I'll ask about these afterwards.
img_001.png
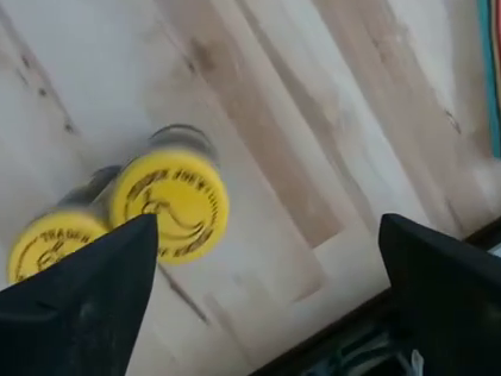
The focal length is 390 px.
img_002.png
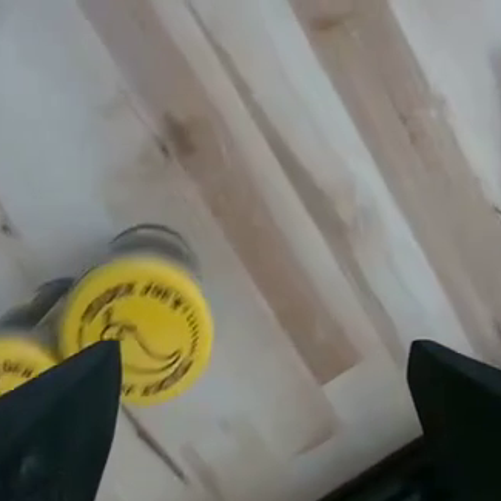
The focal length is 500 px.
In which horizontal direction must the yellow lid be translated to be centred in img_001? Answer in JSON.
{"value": "right"}
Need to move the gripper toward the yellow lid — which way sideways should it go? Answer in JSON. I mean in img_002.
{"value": "left"}
